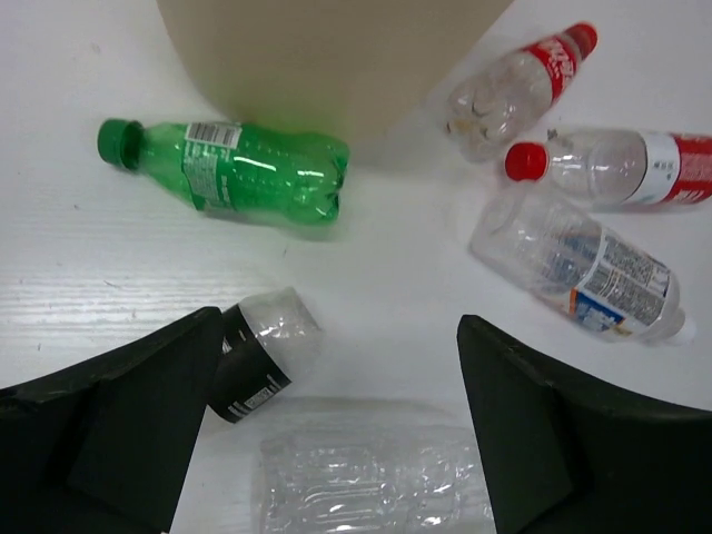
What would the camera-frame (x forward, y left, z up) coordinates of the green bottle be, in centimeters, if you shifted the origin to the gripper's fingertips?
10.9, 6.2, 7.8
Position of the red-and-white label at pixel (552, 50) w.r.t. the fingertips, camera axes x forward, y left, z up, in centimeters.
18.9, -16.0, 18.9
